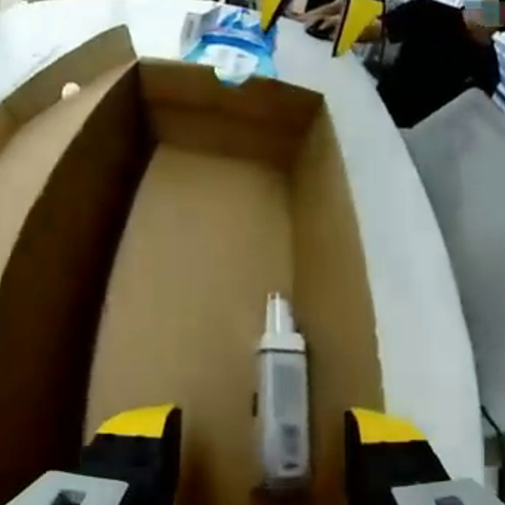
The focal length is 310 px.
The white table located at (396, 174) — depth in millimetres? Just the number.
361
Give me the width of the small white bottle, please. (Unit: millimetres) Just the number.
27
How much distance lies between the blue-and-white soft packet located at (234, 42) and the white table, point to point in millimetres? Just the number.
294
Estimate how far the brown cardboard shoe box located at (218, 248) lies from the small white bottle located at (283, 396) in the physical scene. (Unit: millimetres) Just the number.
117
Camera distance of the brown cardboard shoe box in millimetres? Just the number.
228
